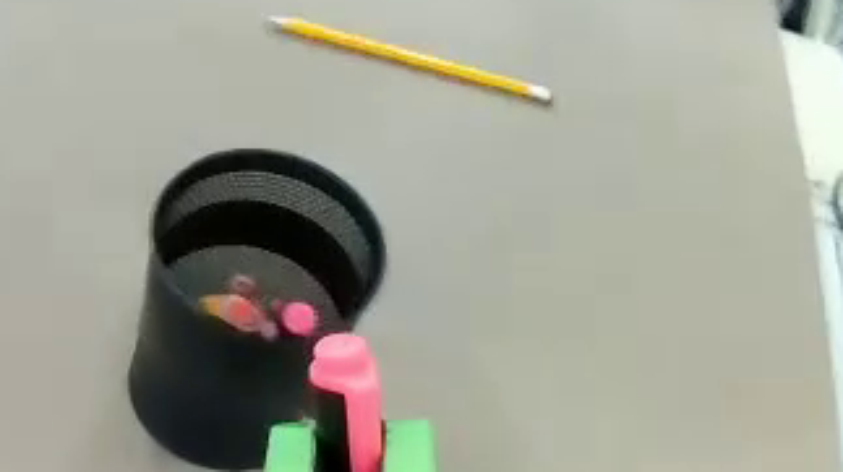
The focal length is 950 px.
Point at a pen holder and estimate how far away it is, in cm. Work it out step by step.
Position in the image: (267, 230)
Endpoints: (165, 446), (308, 162)
Apparent span = sqrt((308 - 165)^2 + (446 - 162)^2) = 318 px
Actual span: about 12.5 cm
Distance from the camera = focal length * actual span / apparent span = 950 * 12.5 / 318 = 37.3 cm
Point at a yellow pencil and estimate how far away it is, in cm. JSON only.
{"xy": [296, 27], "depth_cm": 55.1}
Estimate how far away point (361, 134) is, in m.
0.513
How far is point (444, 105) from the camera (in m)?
0.548
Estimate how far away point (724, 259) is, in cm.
52.6
